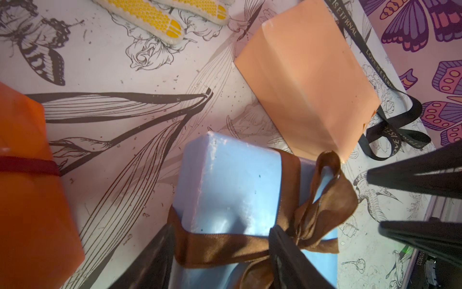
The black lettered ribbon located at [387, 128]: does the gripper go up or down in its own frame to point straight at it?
down
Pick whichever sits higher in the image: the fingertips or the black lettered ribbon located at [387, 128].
the black lettered ribbon located at [387, 128]
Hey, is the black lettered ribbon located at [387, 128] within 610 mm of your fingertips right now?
yes
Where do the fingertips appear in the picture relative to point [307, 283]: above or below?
above
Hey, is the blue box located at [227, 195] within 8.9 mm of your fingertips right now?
no
